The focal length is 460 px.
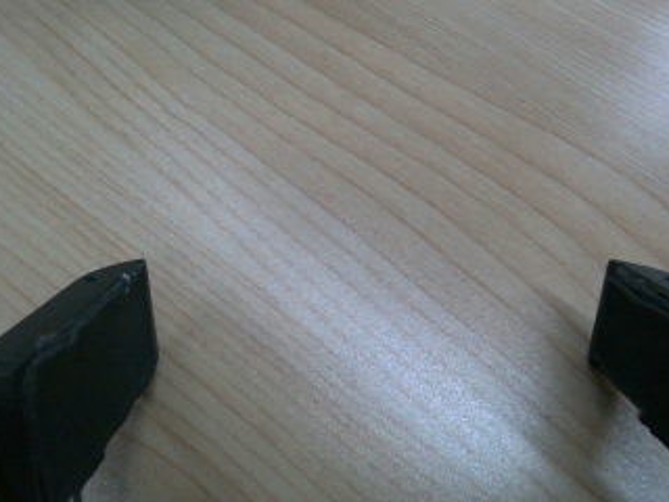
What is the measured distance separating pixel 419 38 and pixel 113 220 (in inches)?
4.12

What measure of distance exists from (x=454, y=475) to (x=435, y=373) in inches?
0.77

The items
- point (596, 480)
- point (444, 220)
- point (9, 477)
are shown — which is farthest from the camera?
point (444, 220)

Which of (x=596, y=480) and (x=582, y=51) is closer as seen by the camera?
(x=596, y=480)

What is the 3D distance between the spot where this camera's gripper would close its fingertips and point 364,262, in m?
0.006

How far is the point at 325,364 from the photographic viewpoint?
97 millimetres

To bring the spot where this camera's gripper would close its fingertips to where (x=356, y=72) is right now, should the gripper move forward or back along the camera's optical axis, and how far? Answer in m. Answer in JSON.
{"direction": "forward", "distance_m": 0.023}

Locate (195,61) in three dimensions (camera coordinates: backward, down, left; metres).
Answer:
(-0.138, -0.058, 0.042)

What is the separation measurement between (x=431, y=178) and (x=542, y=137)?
0.04 meters

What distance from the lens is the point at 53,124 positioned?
12.6 centimetres

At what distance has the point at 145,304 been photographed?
0.262 feet

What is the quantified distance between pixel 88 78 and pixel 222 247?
73 millimetres

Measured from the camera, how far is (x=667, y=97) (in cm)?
13.1

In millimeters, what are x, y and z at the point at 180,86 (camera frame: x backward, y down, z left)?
(-133, -48, 45)

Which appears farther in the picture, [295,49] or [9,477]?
[295,49]

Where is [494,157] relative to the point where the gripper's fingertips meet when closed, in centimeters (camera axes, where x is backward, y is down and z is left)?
(-0.9, -3.1, -3.4)

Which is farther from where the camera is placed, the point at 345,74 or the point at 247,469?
the point at 345,74

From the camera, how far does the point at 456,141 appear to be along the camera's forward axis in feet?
0.41

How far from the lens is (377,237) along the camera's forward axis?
11.1 centimetres

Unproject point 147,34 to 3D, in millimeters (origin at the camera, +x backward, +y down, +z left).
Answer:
(-143, -69, 59)

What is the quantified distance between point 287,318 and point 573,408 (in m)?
0.06

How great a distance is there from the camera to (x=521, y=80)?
0.13 m

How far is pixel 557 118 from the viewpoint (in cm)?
12.7

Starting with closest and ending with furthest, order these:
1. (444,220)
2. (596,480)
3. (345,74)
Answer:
1. (596,480)
2. (444,220)
3. (345,74)

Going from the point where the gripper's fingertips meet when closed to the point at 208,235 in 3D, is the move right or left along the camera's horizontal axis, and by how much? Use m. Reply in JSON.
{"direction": "left", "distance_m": 0.039}

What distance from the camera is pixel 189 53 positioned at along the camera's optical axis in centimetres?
13.9

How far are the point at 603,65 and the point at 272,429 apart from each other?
0.14 meters
